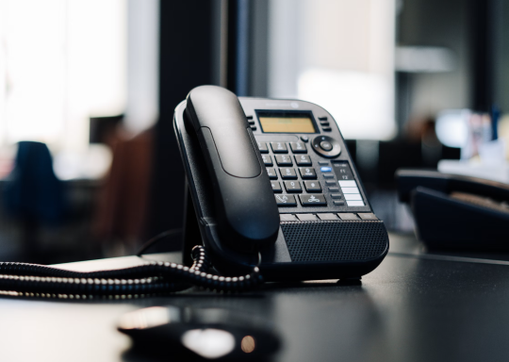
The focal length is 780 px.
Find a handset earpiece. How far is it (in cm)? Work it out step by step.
Pixel: (233, 169)
Opposite edges: (206, 86), (257, 248)
Size in pixels = √((257 - 206)² + (248 - 86)²) = 170 px
Actual size ≈ 15.5 cm
Depth = focal length × actual size / size in pixels = 780 × 15.5 / 170 = 71.1 cm
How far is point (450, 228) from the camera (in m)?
0.96
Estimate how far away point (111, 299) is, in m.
0.65
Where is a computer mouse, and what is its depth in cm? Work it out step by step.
Pixel: (199, 333)
Opposite edges: (118, 327), (280, 342)
Size in pixels = √((280 - 118)² + (342 - 327)²) = 163 px
Actual size ≈ 11.6 cm
Depth = focal length × actual size / size in pixels = 780 × 11.6 / 163 = 55.5 cm
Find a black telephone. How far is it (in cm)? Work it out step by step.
Pixel: (273, 189)
Opposite edges: (179, 105), (369, 271)
Size in pixels = √((369 - 179)² + (271 - 105)²) = 252 px
Actual size ≈ 23.7 cm
Depth = focal length × actual size / size in pixels = 780 × 23.7 / 252 = 73.4 cm
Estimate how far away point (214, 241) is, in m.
0.68
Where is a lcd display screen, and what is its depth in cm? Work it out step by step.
Pixel: (287, 123)
Opposite edges: (258, 118), (314, 124)
Size in pixels = √((314 - 258)² + (124 - 118)²) = 56 px
Actual size ≈ 5.8 cm
Depth = focal length × actual size / size in pixels = 780 × 5.8 / 56 = 80.8 cm
